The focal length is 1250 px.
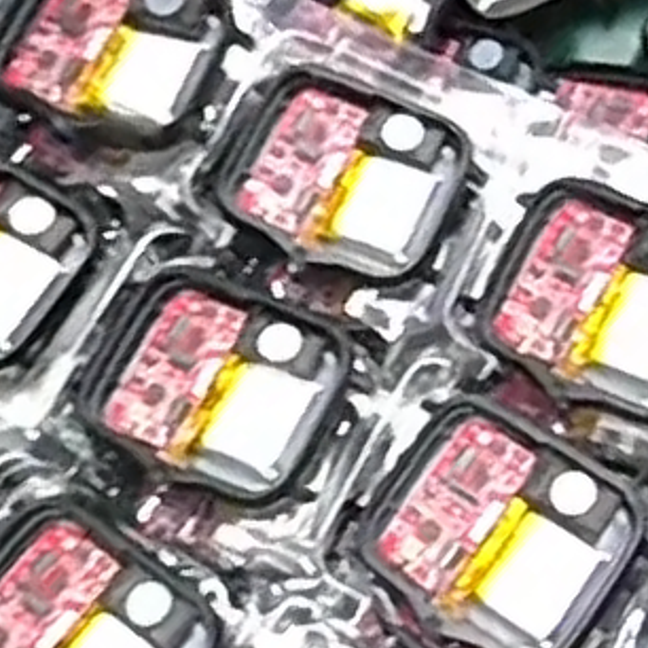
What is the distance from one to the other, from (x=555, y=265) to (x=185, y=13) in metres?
0.087

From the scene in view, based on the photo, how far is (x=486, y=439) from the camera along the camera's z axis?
8.59 inches

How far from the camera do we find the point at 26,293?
0.238 metres

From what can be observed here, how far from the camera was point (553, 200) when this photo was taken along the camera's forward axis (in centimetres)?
23.1

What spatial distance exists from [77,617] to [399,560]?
55 millimetres

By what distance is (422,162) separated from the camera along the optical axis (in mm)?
242

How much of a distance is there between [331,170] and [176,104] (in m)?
0.032

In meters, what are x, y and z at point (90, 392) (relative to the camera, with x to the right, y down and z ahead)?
(-0.042, 0.013, 0.230)

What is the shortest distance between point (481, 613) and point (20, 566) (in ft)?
0.257

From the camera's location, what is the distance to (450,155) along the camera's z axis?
0.246 meters

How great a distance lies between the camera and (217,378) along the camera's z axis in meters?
0.230

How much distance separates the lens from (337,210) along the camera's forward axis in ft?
0.797

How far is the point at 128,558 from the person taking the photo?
21.2 centimetres

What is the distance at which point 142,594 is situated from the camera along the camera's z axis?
8.21 inches

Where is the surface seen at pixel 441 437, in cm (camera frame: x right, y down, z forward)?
(2.1, 2.0, 22.0)

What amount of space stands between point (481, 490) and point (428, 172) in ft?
0.212

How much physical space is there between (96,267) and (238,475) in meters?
0.050

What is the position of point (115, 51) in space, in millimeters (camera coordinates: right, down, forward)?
(-40, -53, 250)
